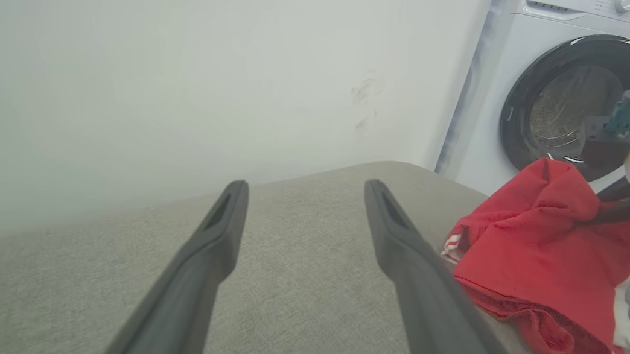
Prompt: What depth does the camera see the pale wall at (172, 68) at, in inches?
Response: 19.2 inches

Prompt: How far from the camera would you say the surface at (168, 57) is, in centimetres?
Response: 47.7 centimetres

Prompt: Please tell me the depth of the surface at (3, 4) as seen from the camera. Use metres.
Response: 0.338 metres

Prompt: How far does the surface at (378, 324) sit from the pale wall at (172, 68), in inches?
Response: 19.0 inches

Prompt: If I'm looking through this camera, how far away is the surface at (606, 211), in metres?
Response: 0.276 metres

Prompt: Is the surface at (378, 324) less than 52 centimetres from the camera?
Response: Yep

